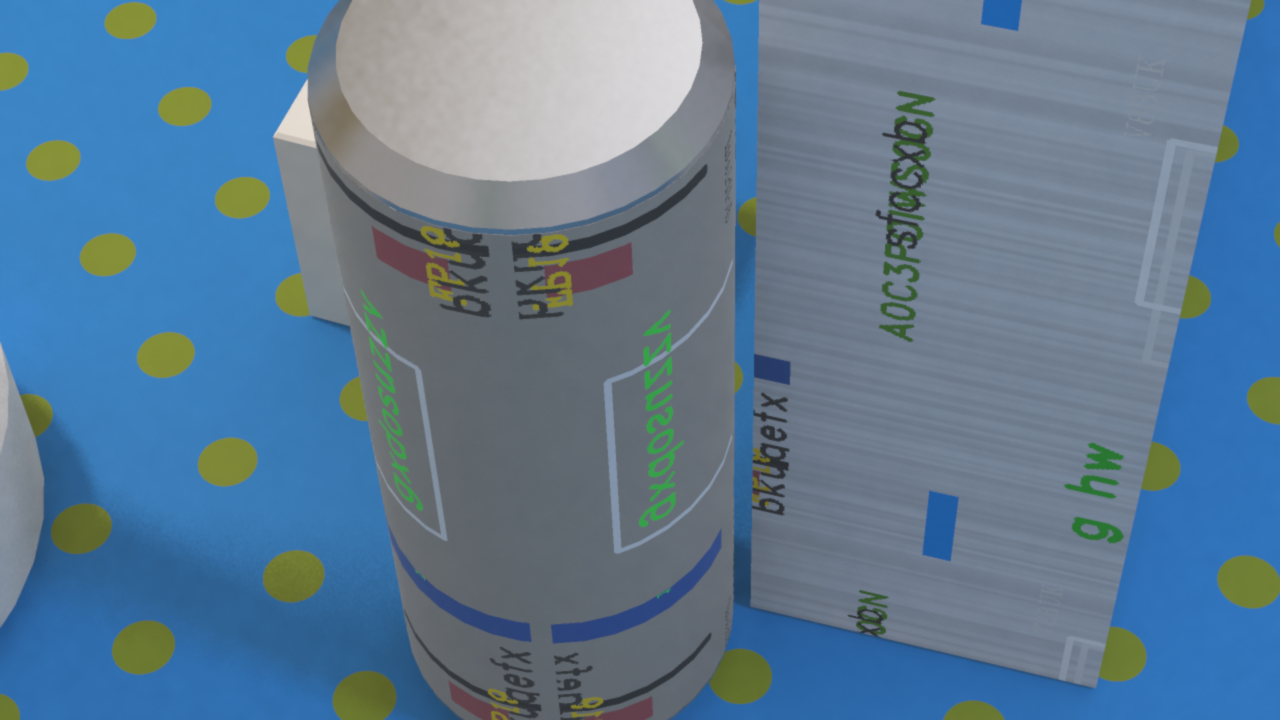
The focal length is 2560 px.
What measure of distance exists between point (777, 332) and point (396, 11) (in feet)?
0.251

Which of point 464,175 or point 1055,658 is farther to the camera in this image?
point 1055,658

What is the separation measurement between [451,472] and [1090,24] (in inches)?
4.17

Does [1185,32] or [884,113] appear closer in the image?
[1185,32]

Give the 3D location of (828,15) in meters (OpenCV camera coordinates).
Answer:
(0.023, -0.042, 0.309)

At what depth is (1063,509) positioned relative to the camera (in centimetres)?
37.3

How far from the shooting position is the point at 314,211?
1.425 ft

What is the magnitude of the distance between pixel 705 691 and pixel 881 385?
0.240 feet

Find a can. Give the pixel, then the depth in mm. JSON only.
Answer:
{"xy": [543, 336], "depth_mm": 317}

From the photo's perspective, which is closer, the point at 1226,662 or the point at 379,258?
the point at 379,258

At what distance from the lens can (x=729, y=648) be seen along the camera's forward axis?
1.364ft

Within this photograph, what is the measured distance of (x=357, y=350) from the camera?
1.136ft

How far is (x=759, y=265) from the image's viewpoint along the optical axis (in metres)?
0.350

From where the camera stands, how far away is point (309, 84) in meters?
0.315

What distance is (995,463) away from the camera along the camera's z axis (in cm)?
37.0

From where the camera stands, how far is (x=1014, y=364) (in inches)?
13.80

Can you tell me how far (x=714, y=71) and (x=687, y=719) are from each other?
13.3 cm

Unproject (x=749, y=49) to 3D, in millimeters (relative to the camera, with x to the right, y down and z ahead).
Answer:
(21, -60, 498)
